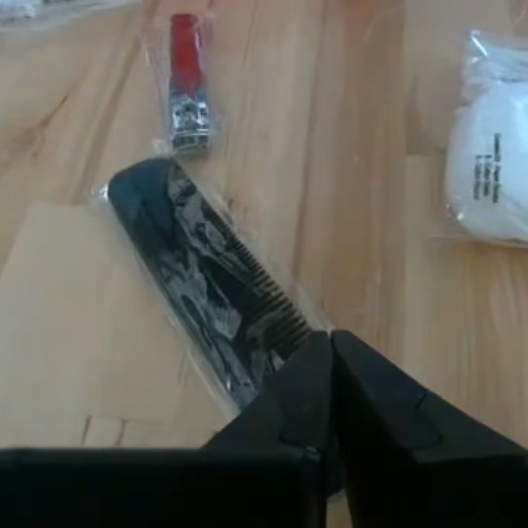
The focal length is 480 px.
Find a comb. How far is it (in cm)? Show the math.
Position in the image: (245, 323)
Endpoints: (168, 300), (243, 243)
Size in the image = sqrt((243 - 168)**2 + (300 - 243)**2) = 94 px
True size ~ 2.9 cm
Depth = focal length * true size / size in the image = 480 * 2.9 / 94 = 14.8 cm
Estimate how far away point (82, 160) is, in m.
0.177
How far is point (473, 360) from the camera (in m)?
0.132
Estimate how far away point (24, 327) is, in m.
0.147
